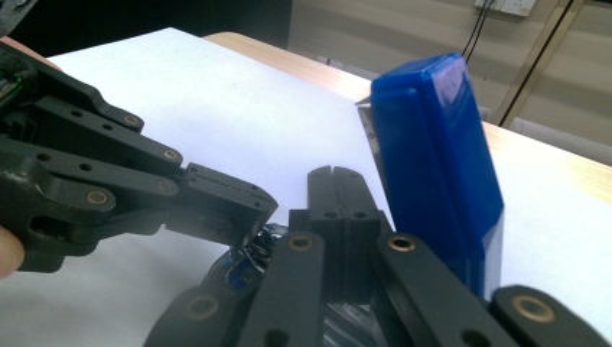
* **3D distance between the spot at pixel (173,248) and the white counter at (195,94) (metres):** 0.173
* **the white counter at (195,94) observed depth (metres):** 0.295
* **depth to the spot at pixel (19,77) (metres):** 0.100
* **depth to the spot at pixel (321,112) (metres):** 0.287
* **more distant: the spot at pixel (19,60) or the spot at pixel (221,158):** spot at pixel (221,158)
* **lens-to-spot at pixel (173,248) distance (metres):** 0.168
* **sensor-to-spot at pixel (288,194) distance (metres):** 0.205
